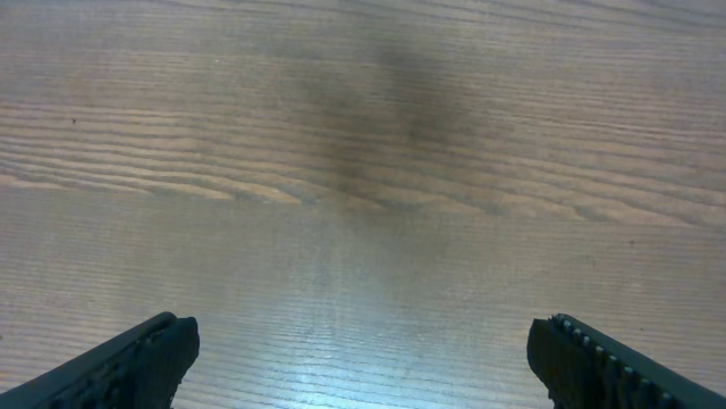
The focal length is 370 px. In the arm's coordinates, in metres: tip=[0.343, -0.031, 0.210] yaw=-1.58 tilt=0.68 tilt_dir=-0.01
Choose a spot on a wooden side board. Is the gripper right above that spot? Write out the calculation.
Wooden side board: pixel (364, 308)
Spot straight below the gripper: (363, 304)
Offset right in the picture ≈ 0.001 m
Offset up in the picture ≈ -0.004 m
Picture right, in the arm's axes = (cos(yaw), sin(yaw)) = (cos(-1.58), sin(-1.58)) = (-0.009, -1.000)
Picture up, in the arm's axes = (-sin(yaw), cos(yaw)) = (1.000, -0.009)
Move = offset right * picture right + offset up * picture up = 0.001 * (-0.009, -1.000) + (-0.004) * (1.000, -0.009) = (-0.004, -0.001) m
Goal = tip + move = (0.343, -0.031) + (-0.004, -0.001) = (0.339, -0.032) m
Length of the move = sqrt((-0.004)^2 + (-0.001)^2) = 0.004 m
Lined up (within 0.02 m)? 0.004 < 0.02, so yes
